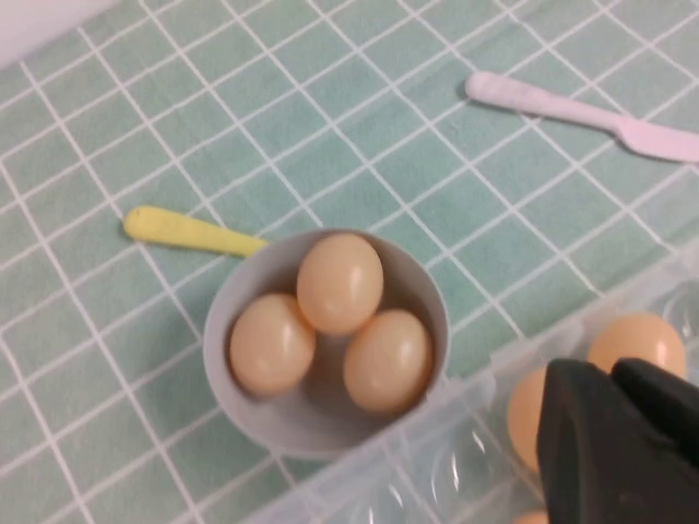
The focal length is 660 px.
Which is farther away in this picture, the spot at (117, 344) or the spot at (599, 459)? Answer in a sentence.
The spot at (117, 344) is farther.
Where in the image can you see a bowl? Don't guess: give null if it isn't shown.
(246, 409)
How far into the scene is the yellow utensil, counting from the camera? (in inches) No need to be exact. Answer in a sentence. Don't guess: give null if it isn't shown.
It's 17 in away.
